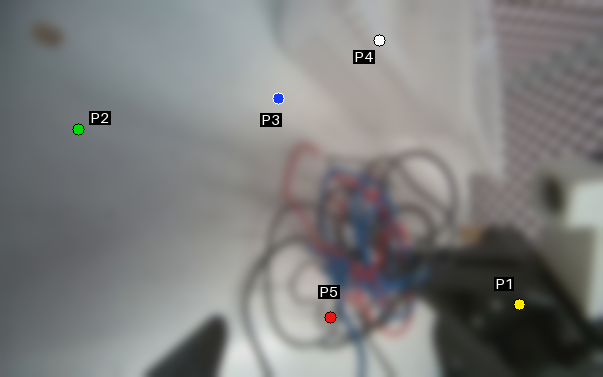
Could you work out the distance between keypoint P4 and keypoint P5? 24.7 centimeters
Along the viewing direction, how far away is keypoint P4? 16.4 centimeters
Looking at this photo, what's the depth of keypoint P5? 23.2 centimeters
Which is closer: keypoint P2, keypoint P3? keypoint P2
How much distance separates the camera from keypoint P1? 13.4 centimeters
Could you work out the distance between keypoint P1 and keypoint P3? 24.7 centimeters
